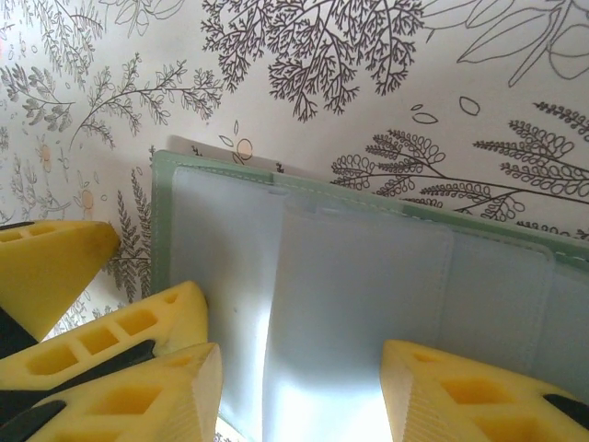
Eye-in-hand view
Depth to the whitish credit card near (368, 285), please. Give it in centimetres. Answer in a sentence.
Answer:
The whitish credit card near (368, 285) sits 9.8 cm from the camera.
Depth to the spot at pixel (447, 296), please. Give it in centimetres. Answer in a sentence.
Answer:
The spot at pixel (447, 296) sits 8.8 cm from the camera.
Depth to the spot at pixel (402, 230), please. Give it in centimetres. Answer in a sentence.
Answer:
The spot at pixel (402, 230) sits 9.1 cm from the camera.
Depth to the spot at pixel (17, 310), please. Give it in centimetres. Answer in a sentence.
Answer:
The spot at pixel (17, 310) sits 15.6 cm from the camera.
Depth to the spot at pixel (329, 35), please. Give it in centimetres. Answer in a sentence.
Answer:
The spot at pixel (329, 35) sits 10.1 cm from the camera.
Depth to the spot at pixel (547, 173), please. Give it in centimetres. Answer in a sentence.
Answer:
The spot at pixel (547, 173) sits 7.5 cm from the camera.
